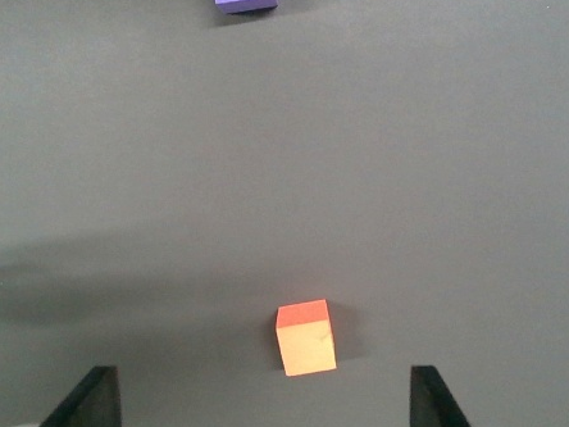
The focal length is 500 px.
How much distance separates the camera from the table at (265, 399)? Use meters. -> Roughly 0.657m.
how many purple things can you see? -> just one
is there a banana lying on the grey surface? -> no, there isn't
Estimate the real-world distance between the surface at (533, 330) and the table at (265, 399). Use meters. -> Roughly 0.354m.
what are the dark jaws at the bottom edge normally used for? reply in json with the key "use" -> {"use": "gripping and picking up objects"}
